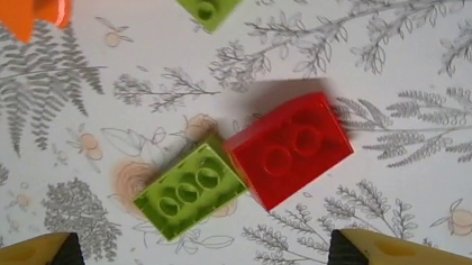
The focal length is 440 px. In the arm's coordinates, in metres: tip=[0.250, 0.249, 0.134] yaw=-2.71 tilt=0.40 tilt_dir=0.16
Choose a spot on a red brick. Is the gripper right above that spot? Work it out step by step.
Red brick: at (288, 148)
Where the gripper would land: (302, 81)
Gap right in the image: about -0.001 m
Gap up in the image: about -0.025 m
Image right, in the arm's axes = (cos(yaw), sin(yaw)) = (cos(-2.71), sin(-2.71)) = (-0.908, -0.418)
Image up, in the arm's axes = (-sin(yaw), cos(yaw)) = (0.418, -0.908)
Move = gap right * image right + gap up * image up = -0.001 * (-0.908, -0.418) + (-0.025) * (0.418, -0.908) = (-0.010, 0.023) m
Goal = tip + move = (0.250, 0.249) + (-0.010, 0.023) = (0.240, 0.272) m
Length of the move = sqrt((-0.010)^2 + 0.023^2) = 0.025 m
Lined up (within 0.02 m)? 0.025 >= 0.02, so no
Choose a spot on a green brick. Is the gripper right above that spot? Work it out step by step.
Green brick: at (189, 191)
Where the gripper would land: (302, 81)
Gap right in the image: about -0.054 m
Gap up in the image: about -0.065 m
Image right, in the arm's axes = (cos(yaw), sin(yaw)) = (cos(-2.71), sin(-2.71)) = (-0.908, -0.418)
Image up, in the arm's axes = (-sin(yaw), cos(yaw)) = (0.418, -0.908)
Move = gap right * image right + gap up * image up = -0.054 * (-0.908, -0.418) + (-0.065) * (0.418, -0.908) = (0.022, 0.082) m
Goal = tip + move = (0.250, 0.249) + (0.022, 0.082) = (0.272, 0.331) m
Length of the move = sqrt(0.022^2 + 0.082^2) = 0.085 m
Lined up (within 0.02 m)? 0.085 >= 0.02, so no
